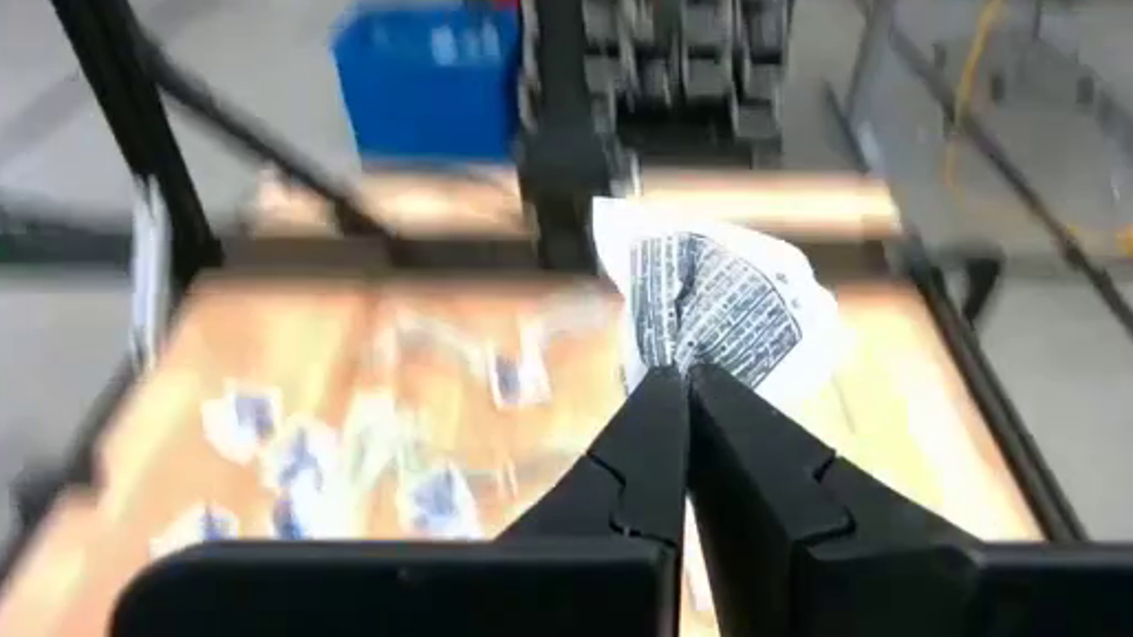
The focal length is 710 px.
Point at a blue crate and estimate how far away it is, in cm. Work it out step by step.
Pixel: (424, 56)
Edge pixels: (340, 81), (514, 81)
Apparent span = 514 − 340 = 174 px
Physical span ≈ 56.4 cm
Distance = focal length × physical span ÷ apparent span = 710 × 56.4 ÷ 174 = 230.1 cm
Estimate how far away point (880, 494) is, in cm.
6.4
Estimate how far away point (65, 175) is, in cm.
226.4
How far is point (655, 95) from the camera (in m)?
2.44
